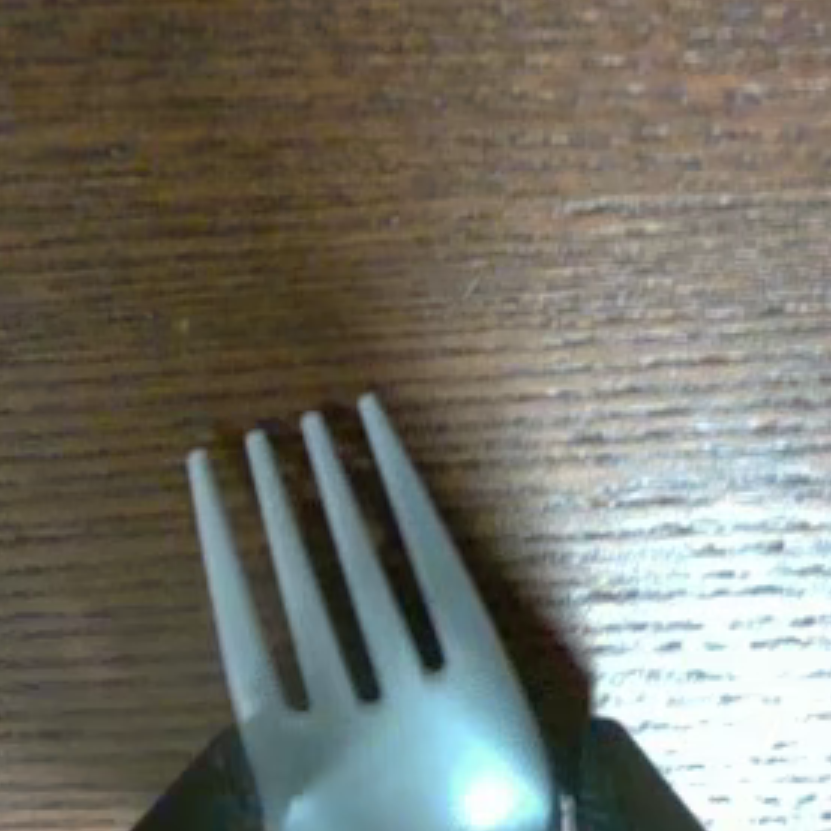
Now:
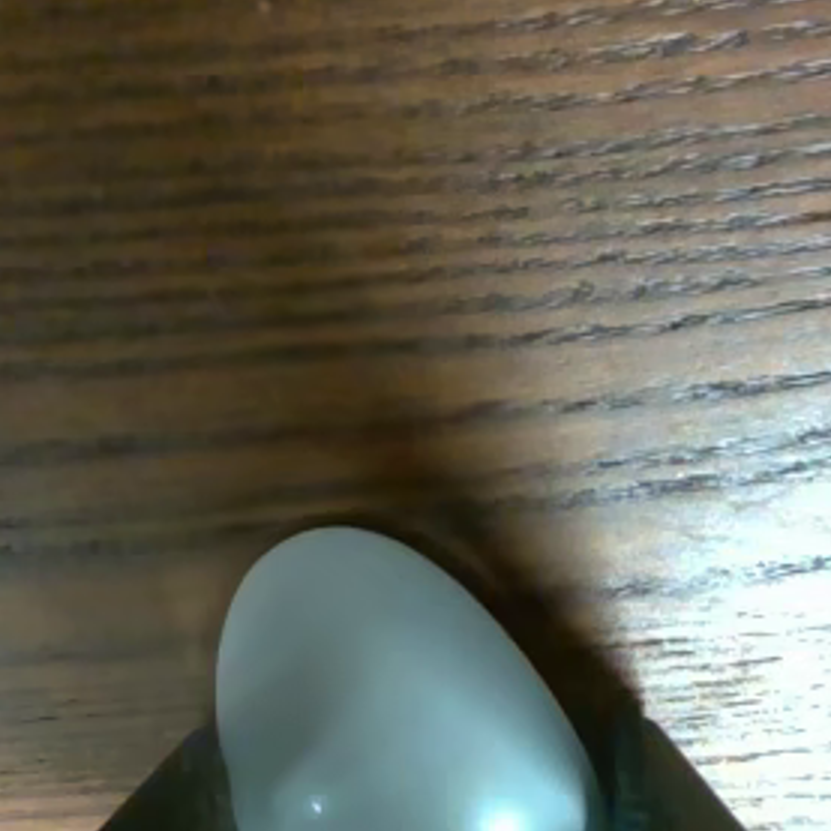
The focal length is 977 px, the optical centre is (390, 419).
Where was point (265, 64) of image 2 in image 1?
out of view
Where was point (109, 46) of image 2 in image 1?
out of view
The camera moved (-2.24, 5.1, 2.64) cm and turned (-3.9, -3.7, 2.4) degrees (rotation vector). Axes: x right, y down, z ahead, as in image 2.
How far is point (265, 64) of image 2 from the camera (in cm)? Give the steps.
Match in image 1: out of view, so can't triangulate
Estimated depth ~ 7.2 cm
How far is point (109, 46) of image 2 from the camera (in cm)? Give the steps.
Match in image 1: out of view, so can't triangulate
Estimated depth ~ 7.1 cm
